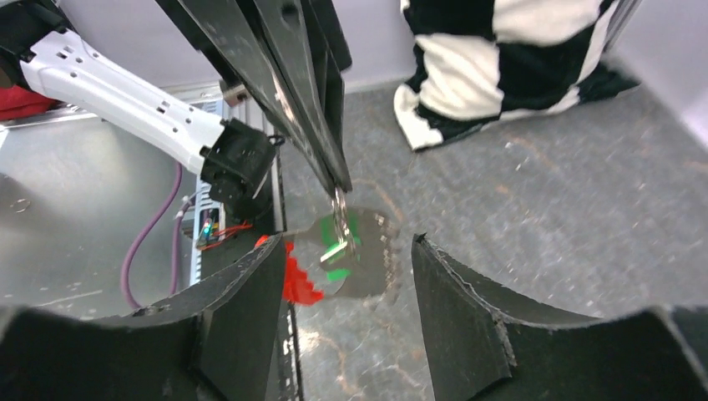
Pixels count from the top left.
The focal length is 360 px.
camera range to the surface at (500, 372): 0.063 m
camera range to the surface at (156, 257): 0.494 m
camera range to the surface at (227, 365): 0.081 m
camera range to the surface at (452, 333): 0.092 m
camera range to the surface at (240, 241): 0.504 m
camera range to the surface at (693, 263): 0.482 m
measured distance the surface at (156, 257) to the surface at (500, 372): 0.525 m
